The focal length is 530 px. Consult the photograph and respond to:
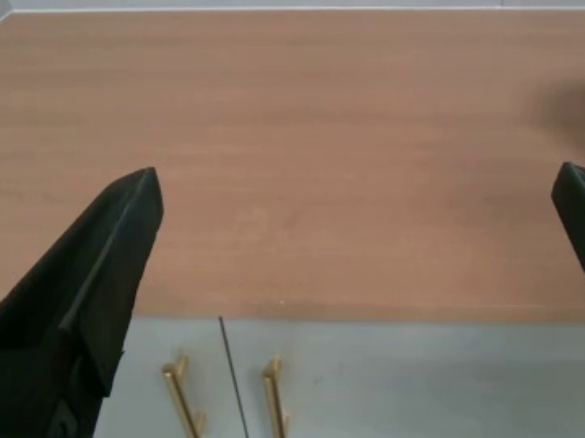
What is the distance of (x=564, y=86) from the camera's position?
2.017 ft

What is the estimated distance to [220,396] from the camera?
1.582ft

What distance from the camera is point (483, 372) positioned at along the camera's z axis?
435mm

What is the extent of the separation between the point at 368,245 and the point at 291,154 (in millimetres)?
147

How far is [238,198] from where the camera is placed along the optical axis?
1.521 ft

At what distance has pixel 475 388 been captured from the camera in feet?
1.493

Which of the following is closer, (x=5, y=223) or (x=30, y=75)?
(x=5, y=223)

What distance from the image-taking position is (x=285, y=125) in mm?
558

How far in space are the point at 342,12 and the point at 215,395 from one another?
0.627 meters

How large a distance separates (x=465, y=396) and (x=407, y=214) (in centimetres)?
17.6

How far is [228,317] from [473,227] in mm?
208

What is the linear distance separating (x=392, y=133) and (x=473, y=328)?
0.228m

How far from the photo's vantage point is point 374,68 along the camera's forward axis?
0.666 m

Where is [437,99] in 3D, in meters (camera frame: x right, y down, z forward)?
(0.168, -0.138, 0.595)

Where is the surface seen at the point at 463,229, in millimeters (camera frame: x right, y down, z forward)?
(140, 8, 422)

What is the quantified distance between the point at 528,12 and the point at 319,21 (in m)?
0.340

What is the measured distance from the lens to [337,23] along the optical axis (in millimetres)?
795

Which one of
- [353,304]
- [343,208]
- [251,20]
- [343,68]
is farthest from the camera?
[251,20]

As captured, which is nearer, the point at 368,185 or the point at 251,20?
the point at 368,185

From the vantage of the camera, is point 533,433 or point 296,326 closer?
point 296,326

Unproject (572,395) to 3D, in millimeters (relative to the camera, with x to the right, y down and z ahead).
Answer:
(251, 158, 458)

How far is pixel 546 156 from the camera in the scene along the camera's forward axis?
0.499m

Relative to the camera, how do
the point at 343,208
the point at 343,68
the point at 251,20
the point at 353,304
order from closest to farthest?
1. the point at 353,304
2. the point at 343,208
3. the point at 343,68
4. the point at 251,20
